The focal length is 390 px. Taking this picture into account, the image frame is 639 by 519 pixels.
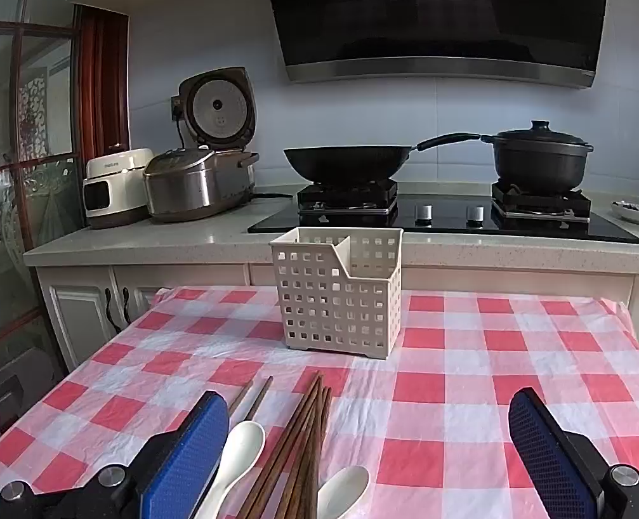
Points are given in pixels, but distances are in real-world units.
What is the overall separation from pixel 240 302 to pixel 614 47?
4.356ft

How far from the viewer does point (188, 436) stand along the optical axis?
8.9 cm

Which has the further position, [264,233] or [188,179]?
[188,179]

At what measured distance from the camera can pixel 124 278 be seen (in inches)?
33.75

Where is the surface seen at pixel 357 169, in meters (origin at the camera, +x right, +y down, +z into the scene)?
(0.080, -0.198, 0.843)

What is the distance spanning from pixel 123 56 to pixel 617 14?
1.799 metres

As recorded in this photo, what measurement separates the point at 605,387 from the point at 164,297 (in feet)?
2.519

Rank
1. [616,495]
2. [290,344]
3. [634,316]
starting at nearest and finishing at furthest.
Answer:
[616,495] < [290,344] < [634,316]

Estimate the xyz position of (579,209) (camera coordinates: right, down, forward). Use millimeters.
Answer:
(566, -124, 722)

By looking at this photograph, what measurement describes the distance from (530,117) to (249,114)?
0.863 m

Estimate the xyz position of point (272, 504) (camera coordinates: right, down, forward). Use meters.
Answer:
(-0.044, 0.195, 0.271)

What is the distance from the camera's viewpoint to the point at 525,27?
80.7cm

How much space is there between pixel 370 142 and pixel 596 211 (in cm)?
70.1

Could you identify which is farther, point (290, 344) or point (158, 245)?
point (158, 245)

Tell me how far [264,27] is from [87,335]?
110.3cm

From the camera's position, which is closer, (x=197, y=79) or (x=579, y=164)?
(x=579, y=164)

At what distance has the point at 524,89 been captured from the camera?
1.001 metres

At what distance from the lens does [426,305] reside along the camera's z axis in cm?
61.3

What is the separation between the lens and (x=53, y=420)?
38.0 cm

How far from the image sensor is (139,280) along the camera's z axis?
844 mm

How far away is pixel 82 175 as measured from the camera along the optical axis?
4.336 ft

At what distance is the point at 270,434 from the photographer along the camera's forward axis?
357mm

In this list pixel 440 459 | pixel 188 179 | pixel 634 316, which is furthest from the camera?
pixel 188 179
